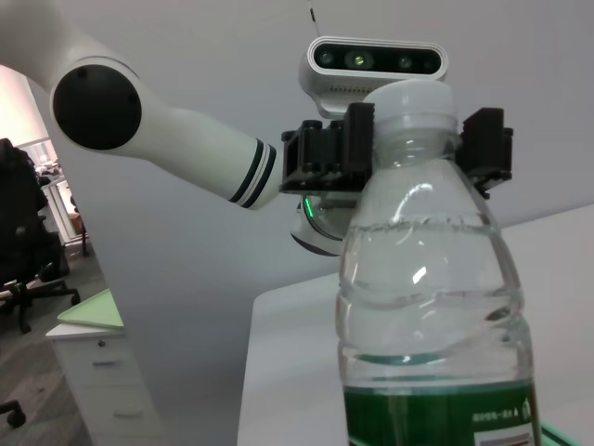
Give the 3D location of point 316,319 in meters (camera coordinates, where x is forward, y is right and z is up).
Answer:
(0.709, 0.017, -0.119)

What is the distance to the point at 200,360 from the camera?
0.884 m

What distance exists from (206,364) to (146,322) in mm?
115

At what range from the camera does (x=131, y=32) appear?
76.1cm

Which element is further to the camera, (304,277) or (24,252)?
(24,252)

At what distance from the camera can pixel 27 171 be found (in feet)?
11.844

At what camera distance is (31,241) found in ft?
11.707

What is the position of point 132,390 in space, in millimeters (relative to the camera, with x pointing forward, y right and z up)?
(1544, -465, -453)

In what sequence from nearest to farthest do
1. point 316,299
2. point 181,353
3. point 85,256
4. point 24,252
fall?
1. point 316,299
2. point 181,353
3. point 24,252
4. point 85,256

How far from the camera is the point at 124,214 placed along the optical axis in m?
0.822

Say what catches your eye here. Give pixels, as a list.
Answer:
- cap (408,101)

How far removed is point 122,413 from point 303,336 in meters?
1.110

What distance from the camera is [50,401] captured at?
237.0 cm

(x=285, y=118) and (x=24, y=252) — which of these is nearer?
(x=285, y=118)

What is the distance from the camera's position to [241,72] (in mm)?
785

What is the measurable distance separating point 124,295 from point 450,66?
0.581 m

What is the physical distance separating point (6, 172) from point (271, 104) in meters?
3.179

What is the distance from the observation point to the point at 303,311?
0.741m
